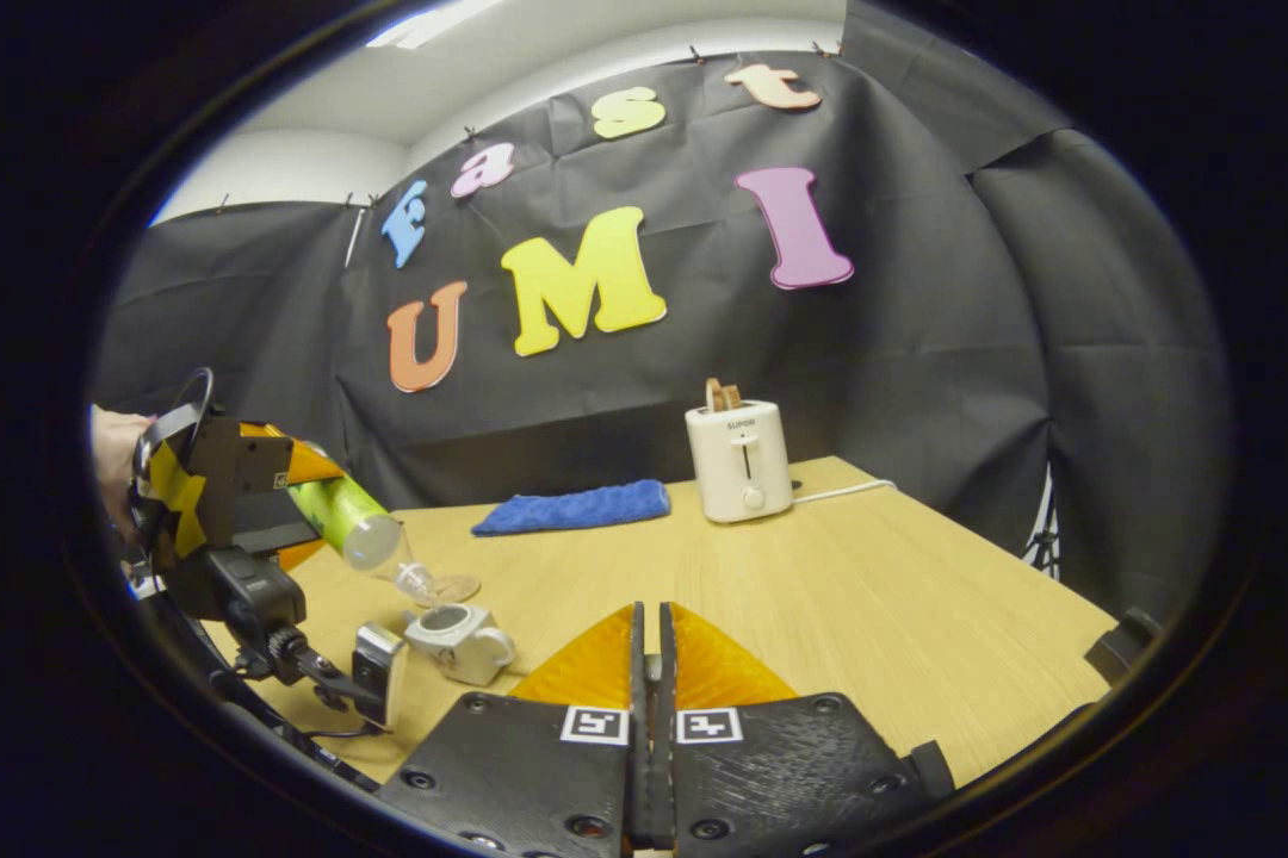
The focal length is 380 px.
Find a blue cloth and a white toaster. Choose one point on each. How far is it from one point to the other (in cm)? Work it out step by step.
Blue cloth: pixel (574, 507), depth ≈ 65.3 cm
White toaster: pixel (741, 459), depth ≈ 47.3 cm
Offset in the image plane ≈ 27.7 cm
Depth offset = 65.3 − 47.3 = 18.0 cm
Distance = √(offset in the image plane² + depth offset²) = √(27.7² + 18.0²) = 33.0 cm
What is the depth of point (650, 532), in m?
0.526
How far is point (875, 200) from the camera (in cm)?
50.2
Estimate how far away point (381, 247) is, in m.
0.907
